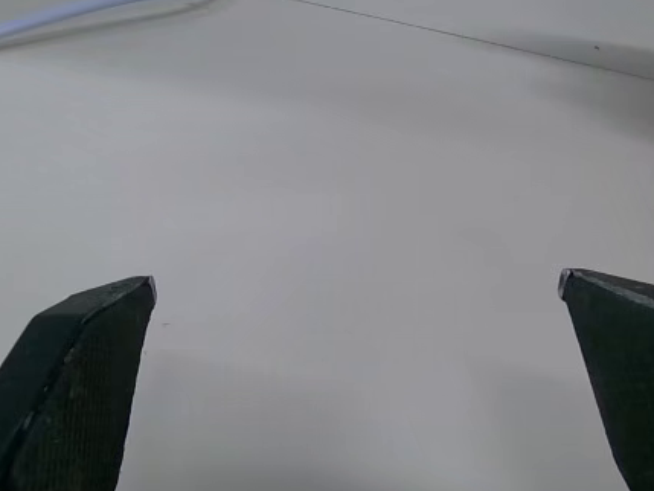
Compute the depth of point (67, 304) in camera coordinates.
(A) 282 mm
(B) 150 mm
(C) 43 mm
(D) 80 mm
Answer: D
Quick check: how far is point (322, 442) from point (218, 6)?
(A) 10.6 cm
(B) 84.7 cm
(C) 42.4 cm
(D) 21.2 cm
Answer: D
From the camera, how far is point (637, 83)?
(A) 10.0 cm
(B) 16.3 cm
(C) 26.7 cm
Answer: C
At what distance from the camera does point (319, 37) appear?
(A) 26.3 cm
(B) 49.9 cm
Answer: A
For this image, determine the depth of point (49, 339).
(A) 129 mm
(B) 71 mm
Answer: B
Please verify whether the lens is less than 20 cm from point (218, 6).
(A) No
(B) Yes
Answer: A
